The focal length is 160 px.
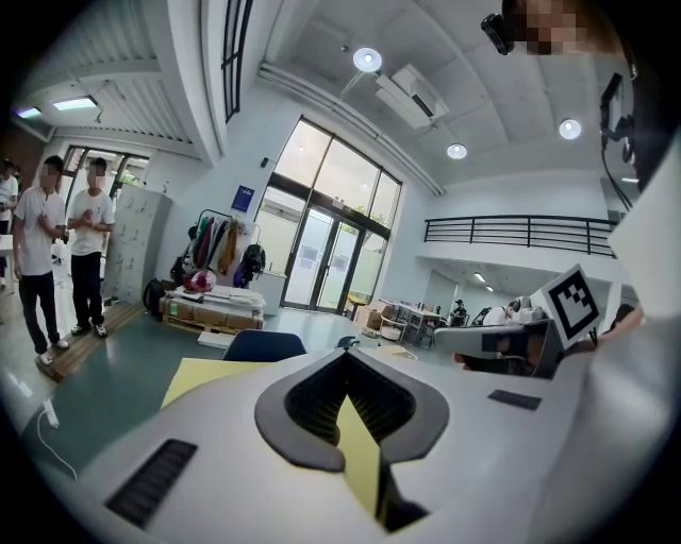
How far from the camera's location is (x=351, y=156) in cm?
379.8

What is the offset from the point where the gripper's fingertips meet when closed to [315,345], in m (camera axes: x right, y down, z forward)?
(-0.420, 1.092, 2.192)

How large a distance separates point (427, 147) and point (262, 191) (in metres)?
4.53

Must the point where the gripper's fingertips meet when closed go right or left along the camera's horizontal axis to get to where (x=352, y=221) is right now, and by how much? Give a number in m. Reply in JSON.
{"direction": "right", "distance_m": 0.255}

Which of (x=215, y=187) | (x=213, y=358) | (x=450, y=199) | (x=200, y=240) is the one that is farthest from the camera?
(x=450, y=199)

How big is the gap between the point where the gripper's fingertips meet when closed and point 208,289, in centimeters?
227.4

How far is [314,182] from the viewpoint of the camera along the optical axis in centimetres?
339.1

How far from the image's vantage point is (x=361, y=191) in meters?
4.08

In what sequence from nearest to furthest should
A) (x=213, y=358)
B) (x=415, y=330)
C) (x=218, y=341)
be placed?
(x=213, y=358) → (x=218, y=341) → (x=415, y=330)

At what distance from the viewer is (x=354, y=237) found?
4184mm

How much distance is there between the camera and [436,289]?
18.710 feet

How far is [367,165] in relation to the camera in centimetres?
408.4

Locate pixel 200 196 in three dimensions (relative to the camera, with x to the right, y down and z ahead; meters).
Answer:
(-2.492, -1.323, 2.125)

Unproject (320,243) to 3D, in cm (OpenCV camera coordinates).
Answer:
(-51.4, -64.8, 375.6)

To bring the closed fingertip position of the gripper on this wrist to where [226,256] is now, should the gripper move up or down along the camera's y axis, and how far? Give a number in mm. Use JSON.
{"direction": "up", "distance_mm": 268}

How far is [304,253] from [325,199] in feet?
4.51

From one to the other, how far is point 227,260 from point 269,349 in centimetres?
207.2

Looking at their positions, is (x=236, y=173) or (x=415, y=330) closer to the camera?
(x=236, y=173)

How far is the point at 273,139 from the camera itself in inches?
102.46

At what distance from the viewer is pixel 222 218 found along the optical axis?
2184 millimetres

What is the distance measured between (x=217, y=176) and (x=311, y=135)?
7.786ft

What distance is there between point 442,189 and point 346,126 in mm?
3782

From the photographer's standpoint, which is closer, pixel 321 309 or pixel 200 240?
pixel 200 240

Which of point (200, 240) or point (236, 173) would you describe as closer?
point (200, 240)

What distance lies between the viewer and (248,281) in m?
2.47

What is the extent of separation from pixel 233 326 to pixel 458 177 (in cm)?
678.8

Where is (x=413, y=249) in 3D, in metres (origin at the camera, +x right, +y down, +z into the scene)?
(2.296, -0.712, 4.937)
